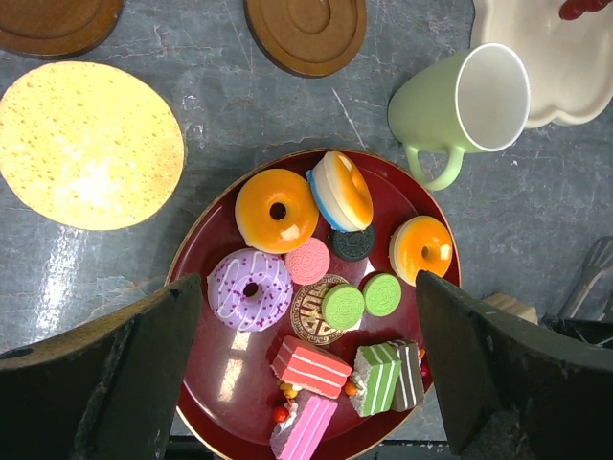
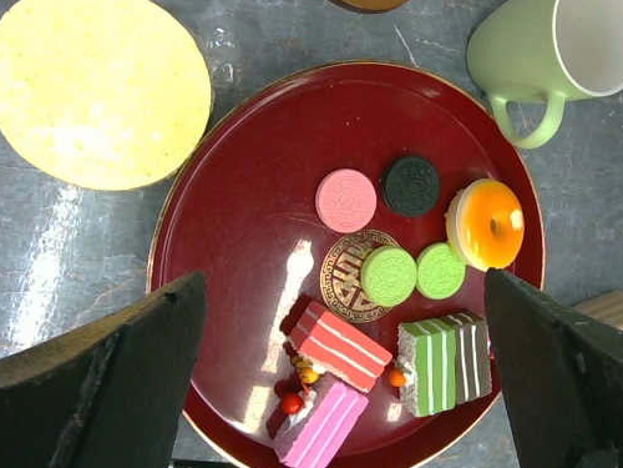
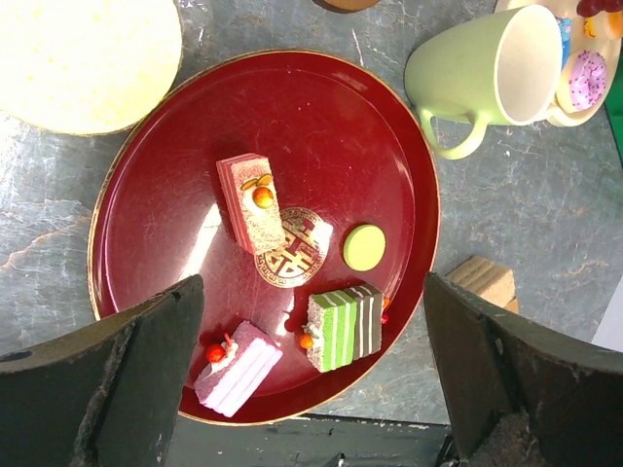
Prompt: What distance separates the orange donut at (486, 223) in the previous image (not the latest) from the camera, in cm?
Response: 35.2

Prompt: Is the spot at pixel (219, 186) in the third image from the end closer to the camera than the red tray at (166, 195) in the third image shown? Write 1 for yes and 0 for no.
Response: 0

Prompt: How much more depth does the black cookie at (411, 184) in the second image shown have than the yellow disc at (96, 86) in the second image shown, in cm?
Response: 9.3

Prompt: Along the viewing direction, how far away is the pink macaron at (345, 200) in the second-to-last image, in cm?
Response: 34.2

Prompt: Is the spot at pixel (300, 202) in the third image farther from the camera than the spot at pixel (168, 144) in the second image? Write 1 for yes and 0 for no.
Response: 1

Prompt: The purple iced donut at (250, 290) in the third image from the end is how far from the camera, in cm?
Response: 31.7

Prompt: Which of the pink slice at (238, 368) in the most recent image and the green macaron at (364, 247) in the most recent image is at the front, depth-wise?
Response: pink slice

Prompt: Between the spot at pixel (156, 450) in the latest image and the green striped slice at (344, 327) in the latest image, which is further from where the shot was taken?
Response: green striped slice at (344, 327) in the latest image

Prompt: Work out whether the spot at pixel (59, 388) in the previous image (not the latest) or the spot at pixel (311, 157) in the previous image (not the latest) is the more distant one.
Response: spot at pixel (311, 157) in the previous image (not the latest)

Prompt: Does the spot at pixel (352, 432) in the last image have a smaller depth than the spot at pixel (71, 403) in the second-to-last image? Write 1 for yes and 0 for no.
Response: 0

